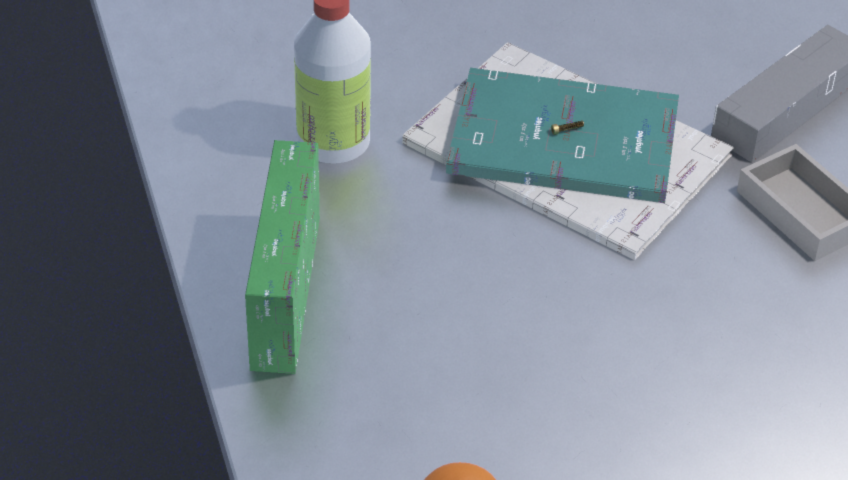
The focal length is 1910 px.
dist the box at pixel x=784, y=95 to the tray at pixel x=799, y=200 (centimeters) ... 10
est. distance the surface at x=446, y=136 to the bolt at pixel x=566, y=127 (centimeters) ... 11
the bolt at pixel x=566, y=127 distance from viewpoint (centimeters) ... 166
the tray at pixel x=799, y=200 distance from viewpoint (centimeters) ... 164
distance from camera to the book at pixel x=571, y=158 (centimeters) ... 164
